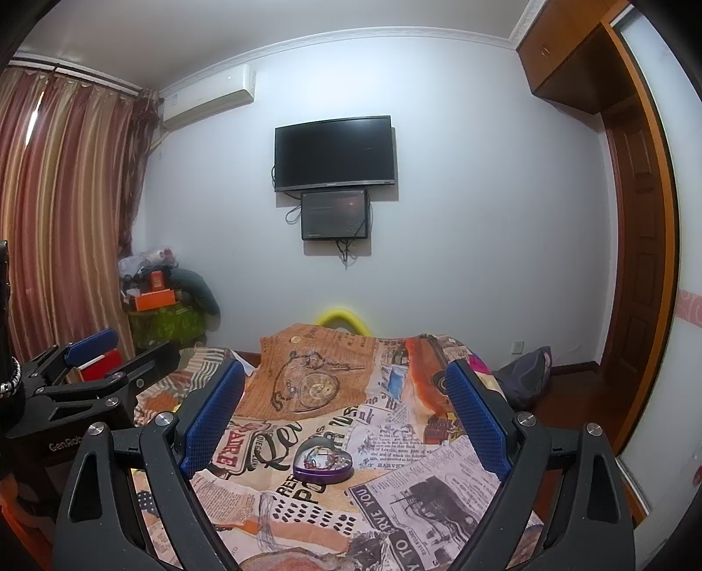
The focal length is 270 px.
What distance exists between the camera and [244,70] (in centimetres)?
136.3

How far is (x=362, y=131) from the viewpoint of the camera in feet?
4.62

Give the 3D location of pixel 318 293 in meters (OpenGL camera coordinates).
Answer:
(-0.151, -0.018, -1.719)

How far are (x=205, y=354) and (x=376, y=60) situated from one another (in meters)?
2.10

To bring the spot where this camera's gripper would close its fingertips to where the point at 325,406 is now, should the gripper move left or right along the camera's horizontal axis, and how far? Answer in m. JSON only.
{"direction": "left", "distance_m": 0.046}

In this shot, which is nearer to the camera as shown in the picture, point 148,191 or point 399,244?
point 399,244

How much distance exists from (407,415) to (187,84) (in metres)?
2.69

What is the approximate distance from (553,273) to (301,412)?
5.724 feet

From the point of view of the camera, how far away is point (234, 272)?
1792mm

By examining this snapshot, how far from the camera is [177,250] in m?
1.84

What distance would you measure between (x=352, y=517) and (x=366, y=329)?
1426 millimetres

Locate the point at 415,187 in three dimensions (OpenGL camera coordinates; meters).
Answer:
(0.437, 0.610, -1.488)

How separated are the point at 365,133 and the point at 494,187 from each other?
850mm

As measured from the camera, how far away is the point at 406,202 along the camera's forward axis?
1.52 meters

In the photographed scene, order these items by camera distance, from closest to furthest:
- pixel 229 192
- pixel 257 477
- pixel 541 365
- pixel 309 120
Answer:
pixel 257 477, pixel 541 365, pixel 309 120, pixel 229 192

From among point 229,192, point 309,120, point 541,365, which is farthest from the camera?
point 229,192

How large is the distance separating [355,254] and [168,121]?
1.92 m

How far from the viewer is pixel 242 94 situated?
144.4 cm

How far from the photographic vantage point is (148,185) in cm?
180.6

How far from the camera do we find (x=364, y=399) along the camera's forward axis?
683 millimetres

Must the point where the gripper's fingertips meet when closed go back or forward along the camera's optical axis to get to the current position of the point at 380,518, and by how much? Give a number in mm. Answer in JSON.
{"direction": "forward", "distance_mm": 153}

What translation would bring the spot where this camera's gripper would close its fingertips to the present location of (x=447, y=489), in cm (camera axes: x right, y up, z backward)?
(16.6, -27.9, -18.9)

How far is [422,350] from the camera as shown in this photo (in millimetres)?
941

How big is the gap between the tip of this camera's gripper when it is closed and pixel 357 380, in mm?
686

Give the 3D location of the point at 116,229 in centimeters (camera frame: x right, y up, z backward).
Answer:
(-171.1, 46.3, -148.0)
